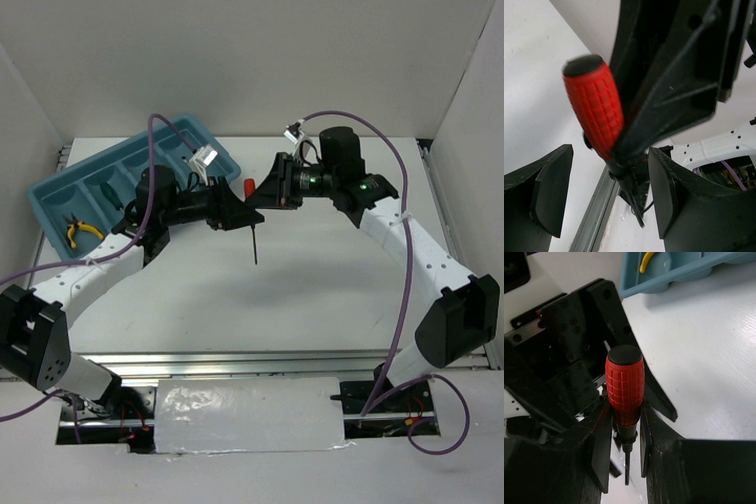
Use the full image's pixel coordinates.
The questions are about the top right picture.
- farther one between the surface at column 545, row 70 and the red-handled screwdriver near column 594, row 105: the surface at column 545, row 70
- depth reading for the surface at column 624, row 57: 11.7 cm
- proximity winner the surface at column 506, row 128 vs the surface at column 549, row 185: the surface at column 549, row 185
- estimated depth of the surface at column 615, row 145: 10.7 cm
